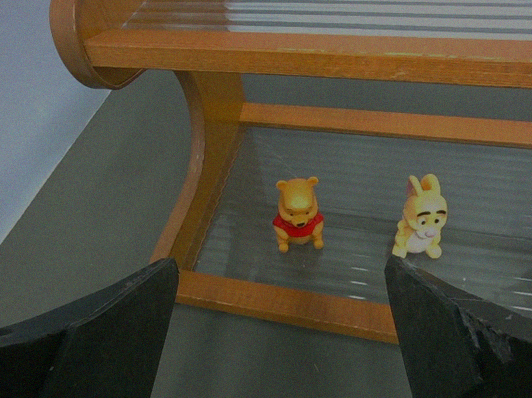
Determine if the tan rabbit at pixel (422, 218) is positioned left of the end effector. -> Nope.
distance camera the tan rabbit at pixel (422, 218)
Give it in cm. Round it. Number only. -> 20
